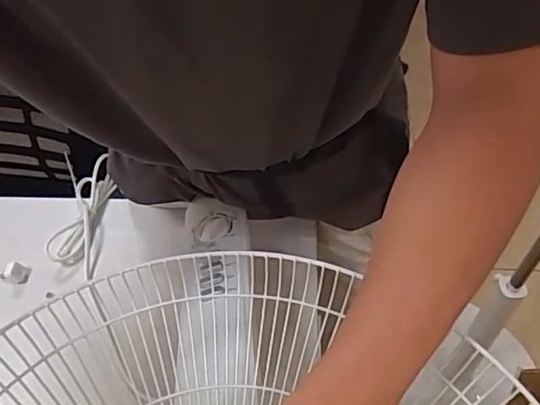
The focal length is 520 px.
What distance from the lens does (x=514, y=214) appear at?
30.9 centimetres

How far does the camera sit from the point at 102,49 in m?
0.320

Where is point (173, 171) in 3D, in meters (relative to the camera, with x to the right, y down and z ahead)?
(-0.106, -0.034, 0.573)

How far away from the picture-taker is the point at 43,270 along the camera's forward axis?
63.8 cm

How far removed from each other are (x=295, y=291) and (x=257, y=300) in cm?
3.7

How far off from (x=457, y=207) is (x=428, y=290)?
0.052 meters

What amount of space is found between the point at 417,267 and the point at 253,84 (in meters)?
0.163

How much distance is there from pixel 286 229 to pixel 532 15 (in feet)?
1.365

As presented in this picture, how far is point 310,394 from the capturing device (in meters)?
0.315

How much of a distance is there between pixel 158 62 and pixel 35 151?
2.213ft

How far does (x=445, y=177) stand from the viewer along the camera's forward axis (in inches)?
12.60

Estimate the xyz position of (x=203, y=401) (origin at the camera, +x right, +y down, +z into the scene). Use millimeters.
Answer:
(-53, 160, 420)

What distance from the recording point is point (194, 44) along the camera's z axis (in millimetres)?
321

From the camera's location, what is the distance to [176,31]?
1.022 ft

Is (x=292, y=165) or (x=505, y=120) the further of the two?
(x=292, y=165)

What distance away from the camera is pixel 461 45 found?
30.3 centimetres

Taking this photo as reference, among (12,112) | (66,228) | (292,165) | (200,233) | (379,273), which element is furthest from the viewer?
(12,112)

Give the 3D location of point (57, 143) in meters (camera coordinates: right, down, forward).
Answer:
(-0.372, -0.104, 0.917)

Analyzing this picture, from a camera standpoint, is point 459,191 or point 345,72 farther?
point 345,72

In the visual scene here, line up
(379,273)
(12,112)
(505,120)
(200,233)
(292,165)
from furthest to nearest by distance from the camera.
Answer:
(12,112)
(200,233)
(292,165)
(379,273)
(505,120)

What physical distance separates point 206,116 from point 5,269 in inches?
14.94

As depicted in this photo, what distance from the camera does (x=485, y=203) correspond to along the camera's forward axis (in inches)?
11.93

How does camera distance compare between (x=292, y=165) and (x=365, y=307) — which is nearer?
(x=365, y=307)
